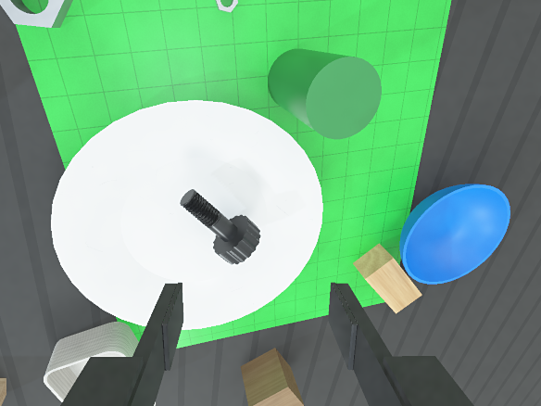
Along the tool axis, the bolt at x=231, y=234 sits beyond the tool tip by 4 inches.
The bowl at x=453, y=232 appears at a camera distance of 13 inches.
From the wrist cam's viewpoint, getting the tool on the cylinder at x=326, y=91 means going up.
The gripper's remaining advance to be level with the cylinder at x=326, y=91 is 2 inches.
